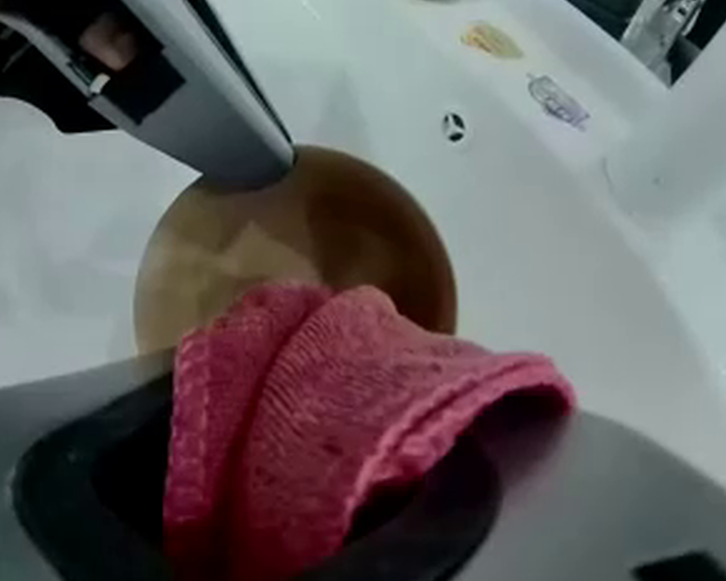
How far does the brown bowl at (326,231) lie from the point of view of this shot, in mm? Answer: 149mm.
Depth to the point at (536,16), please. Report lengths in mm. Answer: Around 209mm.
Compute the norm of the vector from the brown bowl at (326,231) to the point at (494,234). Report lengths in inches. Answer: 4in or so.
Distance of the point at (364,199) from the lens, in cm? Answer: Around 14cm.
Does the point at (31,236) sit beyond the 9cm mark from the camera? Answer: yes
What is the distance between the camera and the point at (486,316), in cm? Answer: I'd say 23cm.
